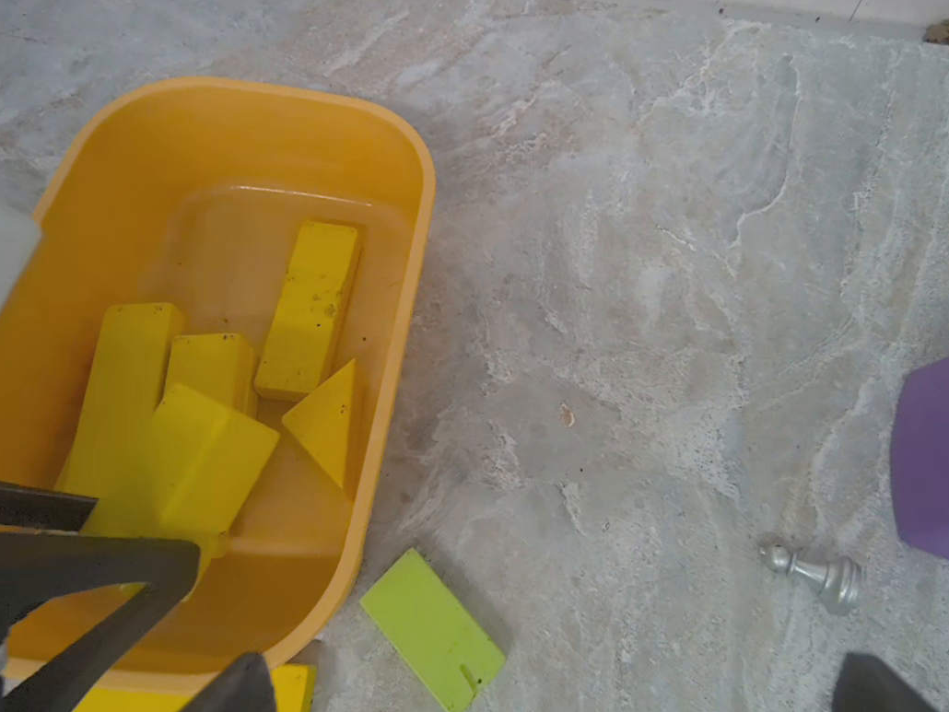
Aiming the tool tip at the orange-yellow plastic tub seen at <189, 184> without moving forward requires 20 cm left and 0 cm up.
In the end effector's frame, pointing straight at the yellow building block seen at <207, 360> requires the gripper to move down.
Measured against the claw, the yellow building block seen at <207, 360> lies left.
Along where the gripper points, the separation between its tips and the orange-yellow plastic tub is 27 cm.
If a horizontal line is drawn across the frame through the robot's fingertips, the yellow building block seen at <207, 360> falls above it.
